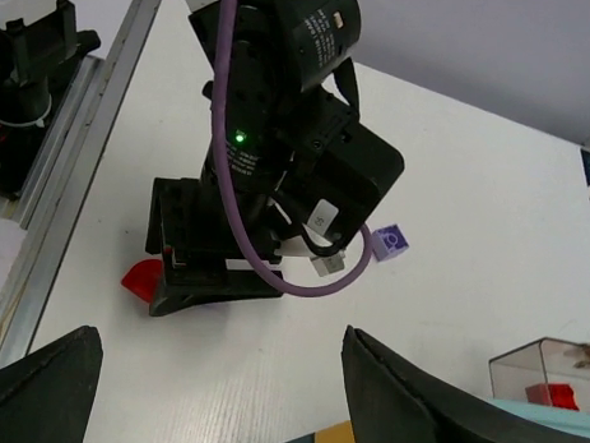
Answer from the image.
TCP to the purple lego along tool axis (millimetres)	307
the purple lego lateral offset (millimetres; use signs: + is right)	170
